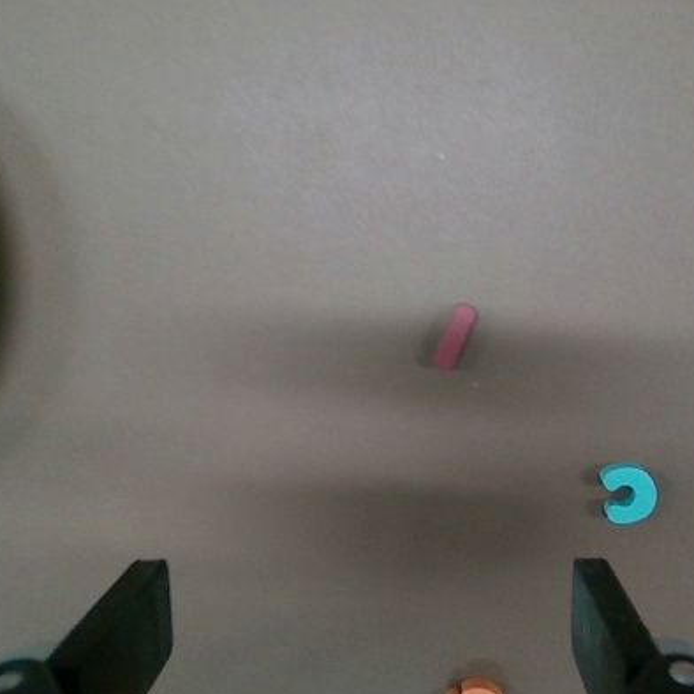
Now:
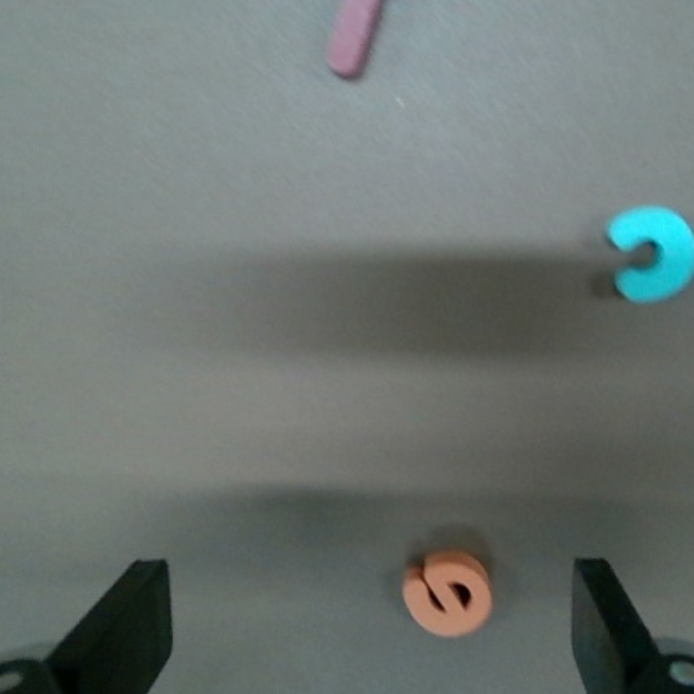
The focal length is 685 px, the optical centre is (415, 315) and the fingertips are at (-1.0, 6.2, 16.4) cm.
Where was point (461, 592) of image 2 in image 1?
out of view
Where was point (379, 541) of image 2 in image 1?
[431, 668]
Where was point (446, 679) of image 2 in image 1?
out of view
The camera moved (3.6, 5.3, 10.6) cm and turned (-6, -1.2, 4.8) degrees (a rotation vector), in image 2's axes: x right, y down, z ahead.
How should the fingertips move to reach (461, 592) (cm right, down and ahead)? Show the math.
Same point in image 1: out of view, so can't triangulate
Depth ≈ 21.0 cm
Right of the camera = (x - centre x) · depth / focal length = (461 - 415) · 21.0 / 685 = 1.4 cm
Down from the camera = (y - centre y) · depth / focal length = (592 - 315) · 21.0 / 685 = 8.5 cm
From the fingertips = (right, down, depth) - fingertips = (1.4, 8.5, 21.0) - (-1.0, 6.2, 16.4) = (2.4, 2.3, 4.6) cm
Would the fingertips close on that exact spot? no
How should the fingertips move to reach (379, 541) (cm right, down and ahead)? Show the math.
Same point in image 1: (431, 668)
Lens distortion: small
Corrected for the turn = (431, 668) rotated by (6, 1.2, -4.8) degrees = (470, 579)
Shift in x = 470 - 379 = 91 px
Pixels from centre = 470 - 415 = 55 px
Depth = (focal length · move right - pixels from centre · move ahead) / shift = (685 · 3.6 - 55 · 10.6) / 91 = (2466 - 583) / 91 = 1883 / 91 = 20.7 cm
Right of the camera = (x - centre x) · depth / focal length = (379 - 415) · 20.7 / 685 = -1.1 cm
Down from the camera = (y - centre y) · depth / focal length = (541 - 315) · 20.7 / 685 = 6.8 cm
From the fingertips = (right, down, depth) - fingertips = (-1.1, 6.8, 20.7) - (-1.0, 6.2, 16.4) = (-0.1, 0.6, 4.3) cm
Would the fingertips close on that exact spot? no
